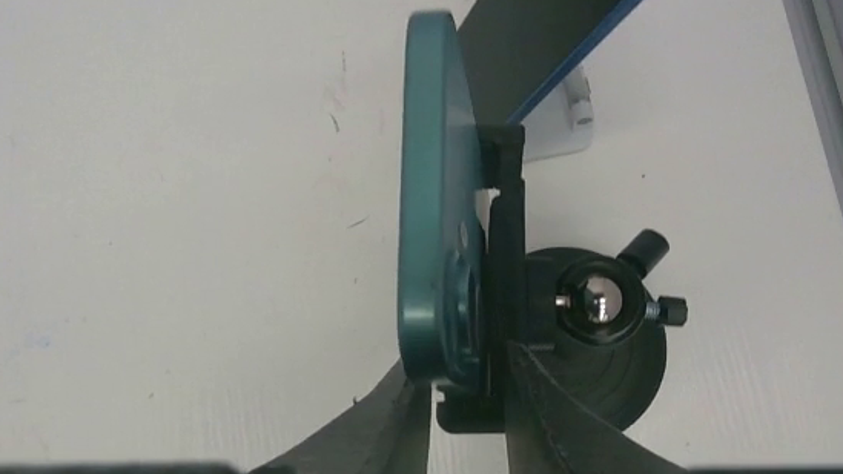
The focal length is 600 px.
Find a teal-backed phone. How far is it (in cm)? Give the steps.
Position in the image: (435, 186)
Opposite edges: (438, 11), (440, 379)
Span in pixels = sqrt((440 - 438)^2 + (379 - 11)^2) = 368 px
Real span ≈ 6.8 cm
Depth = focal length * real span / span in pixels = 600 * 6.8 / 368 = 11.1 cm
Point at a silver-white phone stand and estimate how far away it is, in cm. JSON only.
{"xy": [570, 125], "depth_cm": 36.4}
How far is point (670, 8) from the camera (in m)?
0.377
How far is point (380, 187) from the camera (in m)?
0.369
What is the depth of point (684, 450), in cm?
32.8
